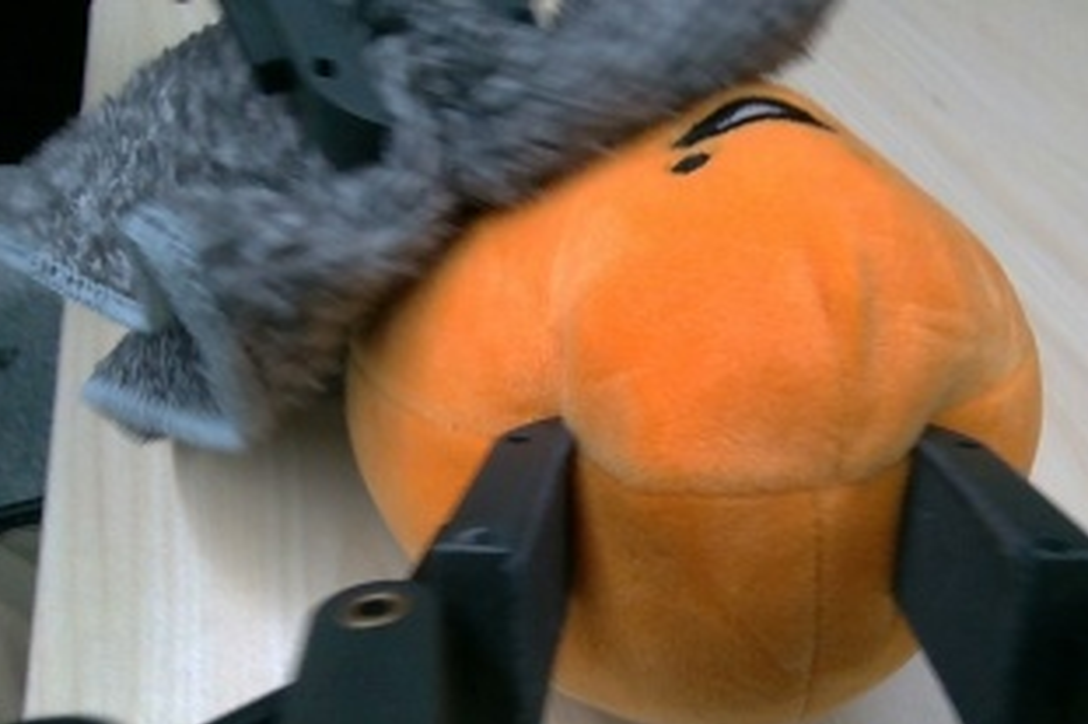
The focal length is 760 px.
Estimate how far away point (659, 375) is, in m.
0.082
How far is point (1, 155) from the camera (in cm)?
107.1
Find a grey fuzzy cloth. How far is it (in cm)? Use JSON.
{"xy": [187, 218], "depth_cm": 11.4}
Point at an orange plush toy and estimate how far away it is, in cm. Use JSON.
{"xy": [736, 306], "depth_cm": 8.3}
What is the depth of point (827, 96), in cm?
33.9
